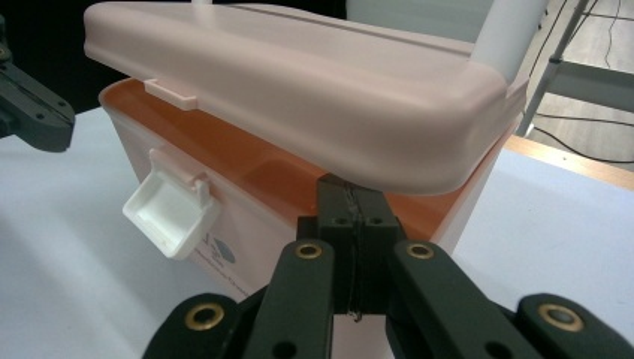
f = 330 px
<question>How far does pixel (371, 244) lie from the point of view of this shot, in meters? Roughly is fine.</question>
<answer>In camera coordinates, pixel (371, 244) has a depth of 0.08m.</answer>
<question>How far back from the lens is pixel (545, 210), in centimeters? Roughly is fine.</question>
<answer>The z-distance from the camera to pixel (545, 210) is 30cm.</answer>
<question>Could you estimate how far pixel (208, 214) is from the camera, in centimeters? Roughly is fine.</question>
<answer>Pixel (208, 214) has a depth from the camera of 14cm.</answer>
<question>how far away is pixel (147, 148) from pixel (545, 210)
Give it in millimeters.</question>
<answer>The estimated distance from pixel (147, 148) to pixel (545, 210) is 336mm.</answer>
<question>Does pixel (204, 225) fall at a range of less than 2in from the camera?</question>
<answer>No</answer>
